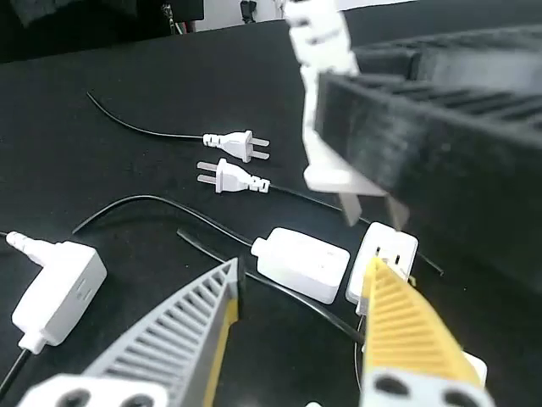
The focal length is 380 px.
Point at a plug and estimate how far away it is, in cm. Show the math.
Location: (238, 143)
Endpoints: (235, 132), (237, 157)
Size in the image = √((237 - 235)² + (157 - 132)²) = 25 px
Actual size ≈ 1.9 cm
Depth = focal length × actual size / size in the image = 380 × 1.9 / 25 = 28.9 cm
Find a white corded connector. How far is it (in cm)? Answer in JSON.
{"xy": [52, 307], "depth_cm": 19.7}
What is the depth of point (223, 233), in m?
0.26
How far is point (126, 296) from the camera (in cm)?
23.2
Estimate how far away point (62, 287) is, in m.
0.20
